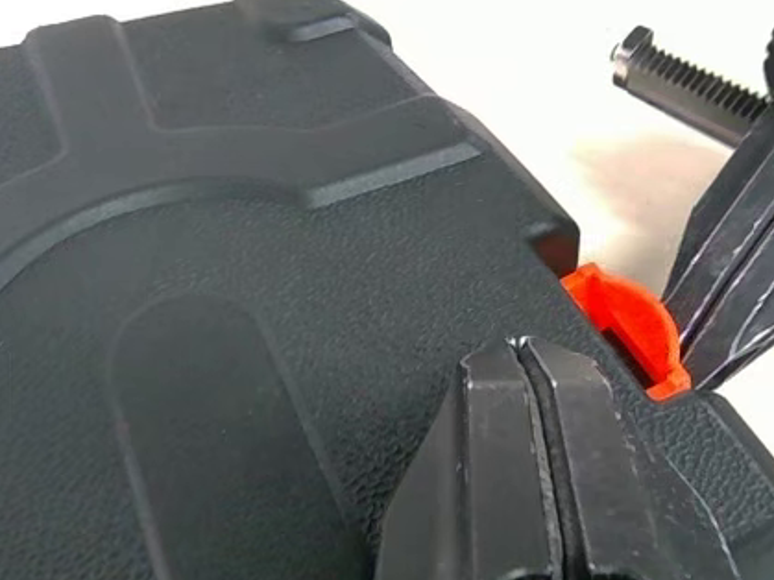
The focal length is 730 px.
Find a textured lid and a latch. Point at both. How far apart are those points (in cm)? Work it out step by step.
Textured lid: pixel (200, 250), depth ≈ 11.8 cm
Latch: pixel (621, 320), depth ≈ 11.7 cm
Gap in the image plane ≈ 6.9 cm
Depth gap = 11.8 − 11.7 = 0.1 cm
Total distance = √(gap in the image plane² + depth gap²) = √(6.9² + 0.1²) = 6.9 cm
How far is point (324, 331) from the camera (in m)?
0.109
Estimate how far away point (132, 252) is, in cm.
11.7
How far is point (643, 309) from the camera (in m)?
0.116
